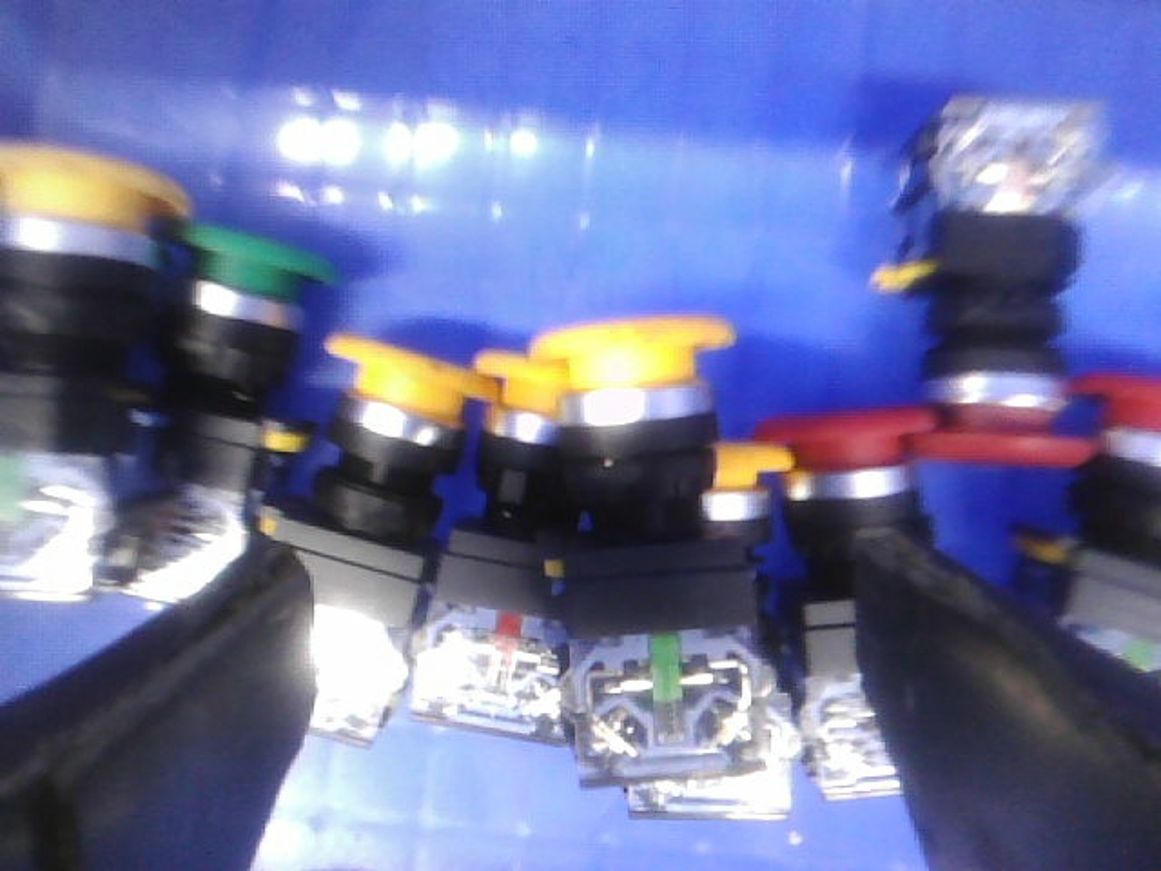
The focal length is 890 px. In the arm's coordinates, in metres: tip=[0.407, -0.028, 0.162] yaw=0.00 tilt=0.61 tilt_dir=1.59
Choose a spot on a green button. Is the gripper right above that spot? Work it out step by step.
Green button: pixel (251, 264)
Going straight down, the gripper lands at: (573, 648)
Error right in the image ≈ -0.067 m
Error up in the image ≈ 0.073 m
Image right, in the arm's axes = (cos(yaw), sin(yaw)) = (cos(0.00), sin(0.00)) = (1.000, 0.000)
Image up, in the arm's axes = (-sin(yaw), cos(yaw)) = (0.000, 1.000)
Move = error right × image right + error up × image up = -0.067 × (1.000, 0.000) + 0.073 × (0.000, 1.000) = (-0.067, 0.073) m
Target = tip + move = (0.407, -0.028) + (-0.067, 0.073) = (0.340, 0.045) m
Length of the move = √((-0.067)² + 0.073²) = 0.099 m
Lined up (within 0.02 m)? 0.099 ≥ 0.02, so no
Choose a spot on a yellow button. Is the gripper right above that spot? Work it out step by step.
Yellow button: pixel (46, 180)
Going straight down, the gripper lands at: (573, 648)
Error right in the image ≈ -0.092 m
Error up in the image ≈ 0.075 m
Image right, in the arm's axes = (cos(yaw), sin(yaw)) = (cos(0.00), sin(0.00)) = (1.000, 0.000)
Image up, in the arm's axes = (-sin(yaw), cos(yaw)) = (0.000, 1.000)
Move = error right × image right + error up × image up = -0.092 × (1.000, 0.000) + 0.075 × (0.000, 1.000) = (-0.092, 0.075) m
Target = tip + move = (0.407, -0.028) + (-0.092, 0.075) = (0.315, 0.047) m
Length of the move = √((-0.092)² + 0.075²) = 0.119 m
Lined up (within 0.02 m)? 0.119 ≥ 0.02, so no
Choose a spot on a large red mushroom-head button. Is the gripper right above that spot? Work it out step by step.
Large red mushroom-head button: pixel (837, 440)
Going straight down, the gripper lands at: (573, 648)
Error right in the image ≈ 0.053 m
Error up in the image ≈ 0.042 m
Image right, in the arm's axes = (cos(yaw), sin(yaw)) = (cos(0.00), sin(0.00)) = (1.000, 0.000)
Image up, in the arm's axes = (-sin(yaw), cos(yaw)) = (0.000, 1.000)
Move = error right × image right + error up × image up = 0.053 × (1.000, 0.000) + 0.042 × (0.000, 1.000) = (0.053, 0.042) m
Target = tip + move = (0.407, -0.028) + (0.053, 0.042) = (0.460, 0.014) m
Length of the move = √(0.053² + 0.042²) = 0.068 m
Lined up (within 0.02 m)? 0.068 ≥ 0.02, so no
